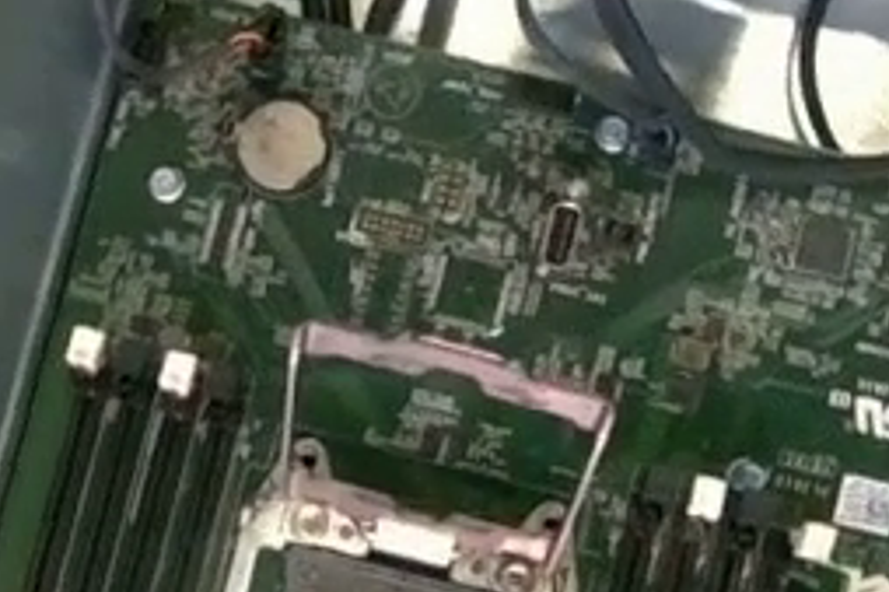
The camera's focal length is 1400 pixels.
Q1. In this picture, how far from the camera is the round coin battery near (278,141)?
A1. about 12.1 inches

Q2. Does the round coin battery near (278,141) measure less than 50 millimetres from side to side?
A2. yes

